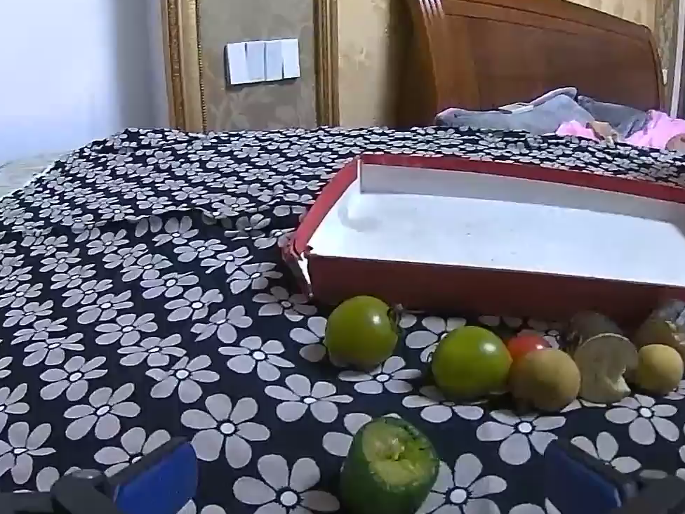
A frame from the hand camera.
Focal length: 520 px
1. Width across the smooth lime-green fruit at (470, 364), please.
3.4 cm
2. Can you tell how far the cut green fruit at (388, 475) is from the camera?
15.9 cm
